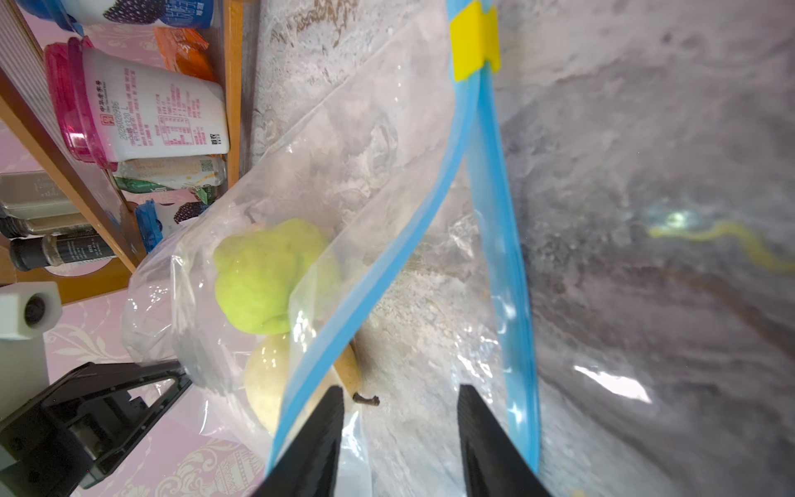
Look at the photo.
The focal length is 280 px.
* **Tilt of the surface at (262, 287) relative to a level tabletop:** 67°
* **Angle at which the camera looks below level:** 35°
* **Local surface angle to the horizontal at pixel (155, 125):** 89°
